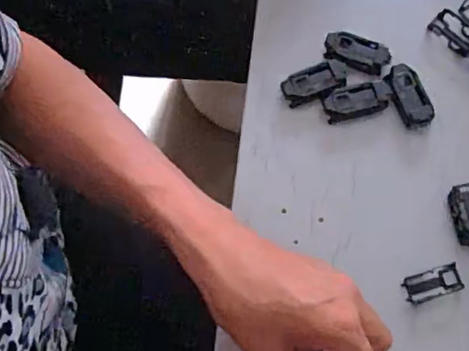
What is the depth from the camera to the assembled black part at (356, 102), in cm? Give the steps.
Edges: (323, 108), (391, 93)
True size across the line of sight ≈ 5.1 cm
Size in the image = √((391 − 323)² + (108 − 93)²) = 70 px
Focal length ≈ 520 px
Distance = focal length × true size / size in the image = 520 × 5.1 / 70 = 37.9 cm
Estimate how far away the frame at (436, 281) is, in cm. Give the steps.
Edges: (406, 292), (459, 274)
True size across the line of sight ≈ 3.8 cm
Size in the image = √((459 − 406)² + (292 − 274)²) = 56 px
Distance = focal length × true size / size in the image = 520 × 3.8 / 56 = 35.3 cm
